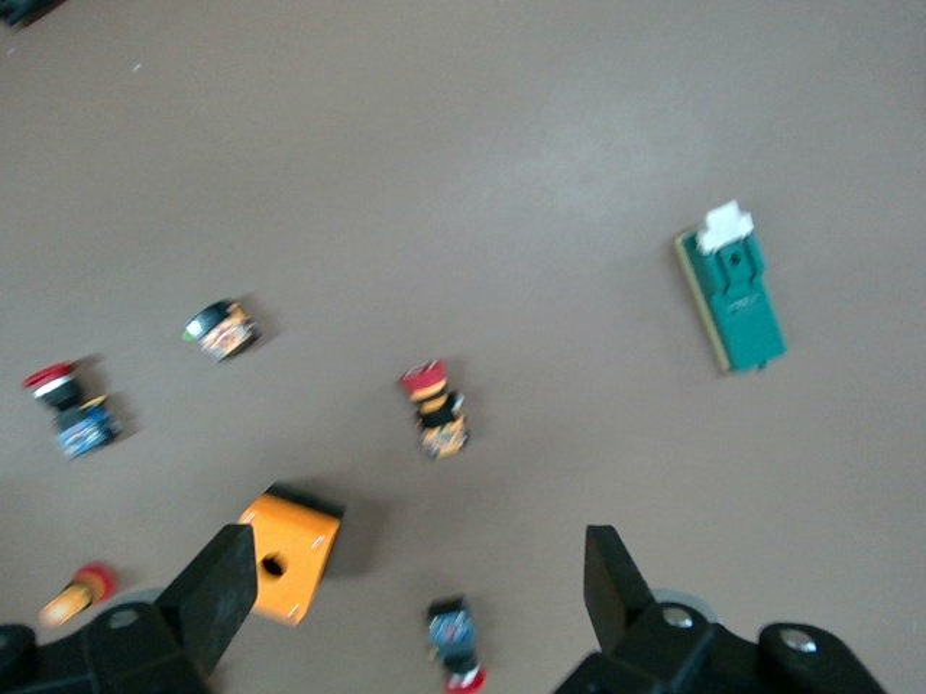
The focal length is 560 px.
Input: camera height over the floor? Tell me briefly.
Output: It's 0.476 meters up.
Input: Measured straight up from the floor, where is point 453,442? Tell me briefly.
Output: Its height is 0.025 meters.
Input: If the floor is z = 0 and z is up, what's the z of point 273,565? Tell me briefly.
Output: It's 0.053 meters up.
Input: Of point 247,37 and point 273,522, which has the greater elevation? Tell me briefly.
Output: It's point 273,522.
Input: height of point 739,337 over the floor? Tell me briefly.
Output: Its height is 0.028 meters.
